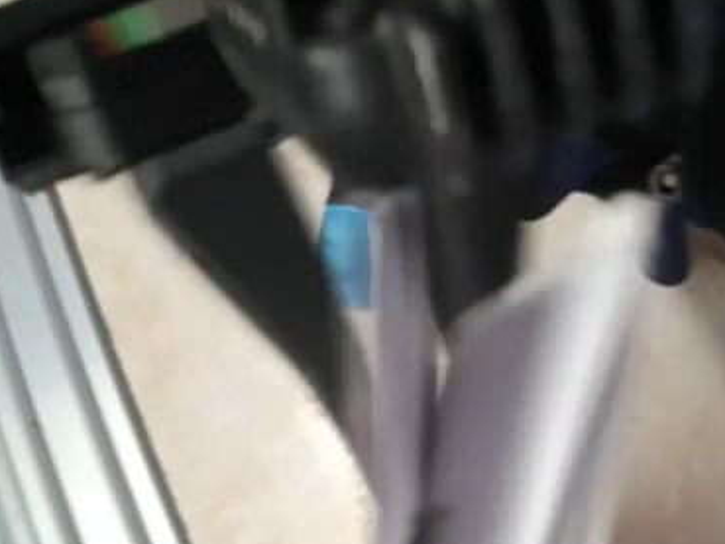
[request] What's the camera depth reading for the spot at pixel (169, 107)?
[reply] roughly 14.0 cm
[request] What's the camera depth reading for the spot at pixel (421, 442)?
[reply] roughly 15.1 cm
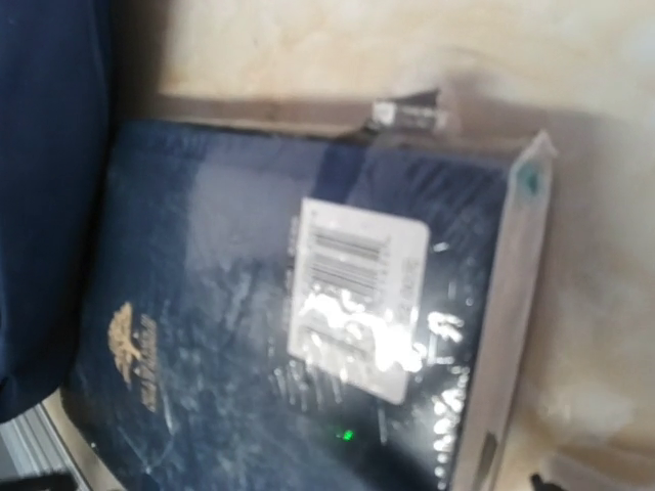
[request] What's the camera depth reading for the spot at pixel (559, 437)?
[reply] roughly 9.5 cm
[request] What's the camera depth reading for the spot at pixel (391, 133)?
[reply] roughly 10.1 cm
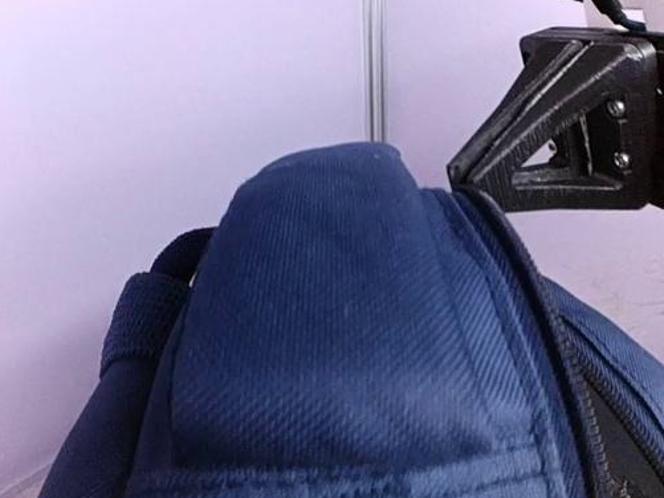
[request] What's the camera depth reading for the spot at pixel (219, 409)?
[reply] roughly 6.2 cm
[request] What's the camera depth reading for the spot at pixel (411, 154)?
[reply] roughly 83.6 cm
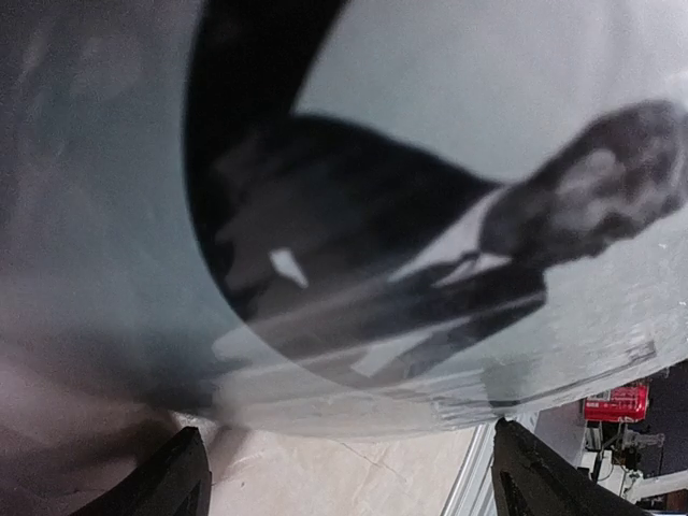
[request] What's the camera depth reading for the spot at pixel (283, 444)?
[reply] roughly 12.3 cm
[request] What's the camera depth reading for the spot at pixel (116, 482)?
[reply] roughly 8.0 cm
